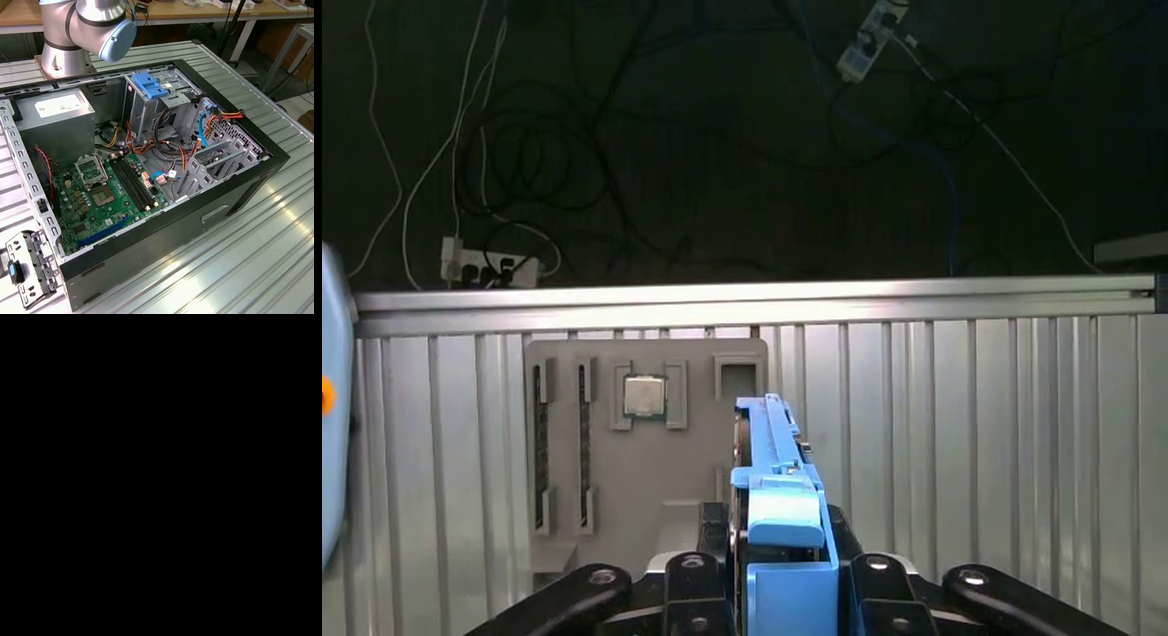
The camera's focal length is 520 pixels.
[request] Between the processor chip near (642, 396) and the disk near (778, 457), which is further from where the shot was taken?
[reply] The processor chip.
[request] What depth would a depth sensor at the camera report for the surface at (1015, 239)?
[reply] About 134.1cm from the camera.
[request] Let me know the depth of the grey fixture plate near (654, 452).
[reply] 45.4cm.
